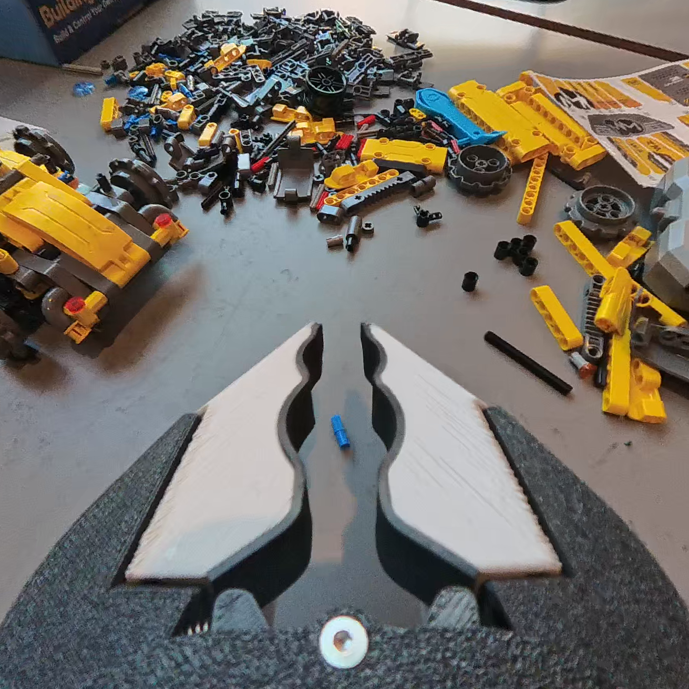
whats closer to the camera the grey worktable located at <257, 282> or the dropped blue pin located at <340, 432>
the dropped blue pin
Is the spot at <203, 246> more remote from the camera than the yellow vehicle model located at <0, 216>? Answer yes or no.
yes
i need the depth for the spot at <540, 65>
roughly 37.6 centimeters
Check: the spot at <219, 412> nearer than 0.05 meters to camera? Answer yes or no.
no
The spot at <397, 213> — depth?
roughly 27.5 centimeters
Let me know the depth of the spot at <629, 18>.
roughly 42.3 centimeters
